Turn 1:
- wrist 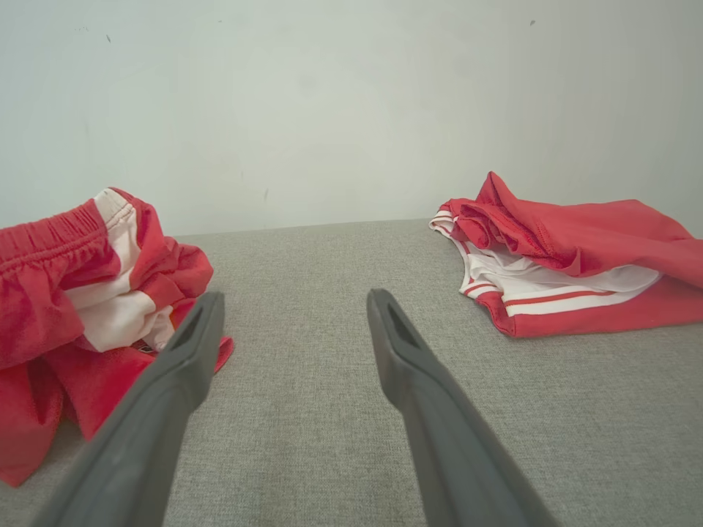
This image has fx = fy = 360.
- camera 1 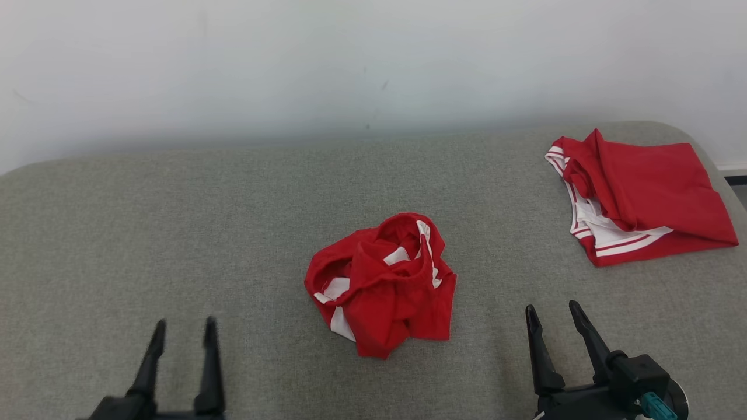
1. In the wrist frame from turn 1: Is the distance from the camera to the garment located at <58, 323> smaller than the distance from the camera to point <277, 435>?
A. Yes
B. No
A.
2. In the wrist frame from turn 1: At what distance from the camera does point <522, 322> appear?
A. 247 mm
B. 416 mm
A.
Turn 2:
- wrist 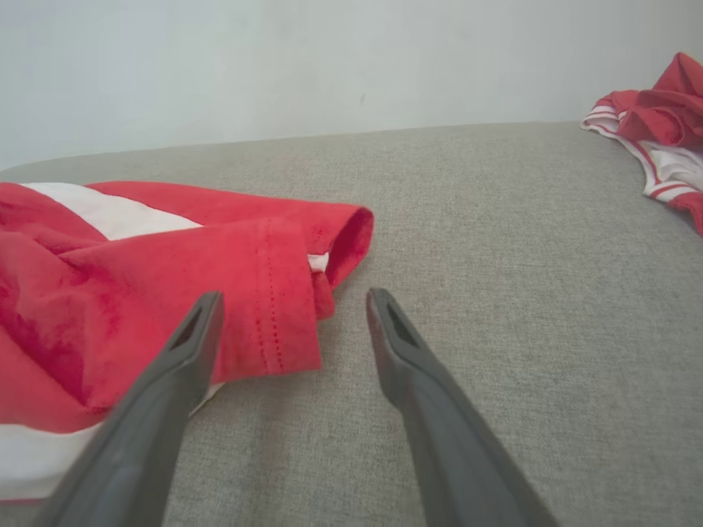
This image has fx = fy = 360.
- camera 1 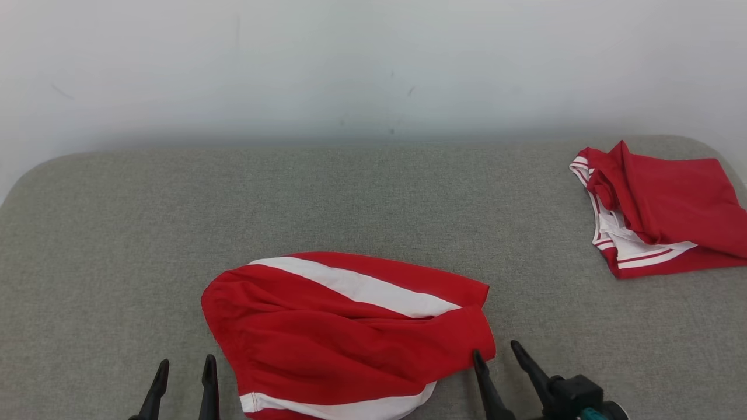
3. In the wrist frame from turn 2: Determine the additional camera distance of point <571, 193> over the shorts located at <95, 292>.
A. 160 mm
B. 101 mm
B.
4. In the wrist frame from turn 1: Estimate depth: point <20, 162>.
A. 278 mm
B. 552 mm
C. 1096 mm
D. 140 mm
B.
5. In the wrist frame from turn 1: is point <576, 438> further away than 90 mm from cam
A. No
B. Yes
B.
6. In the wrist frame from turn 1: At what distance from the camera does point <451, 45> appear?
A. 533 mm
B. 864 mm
A.
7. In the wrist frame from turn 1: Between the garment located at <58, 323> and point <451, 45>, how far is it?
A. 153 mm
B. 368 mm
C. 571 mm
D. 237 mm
C.
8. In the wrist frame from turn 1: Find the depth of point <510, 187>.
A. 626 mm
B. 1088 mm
A.
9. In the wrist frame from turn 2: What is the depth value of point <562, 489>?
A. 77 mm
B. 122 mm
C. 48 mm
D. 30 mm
B.
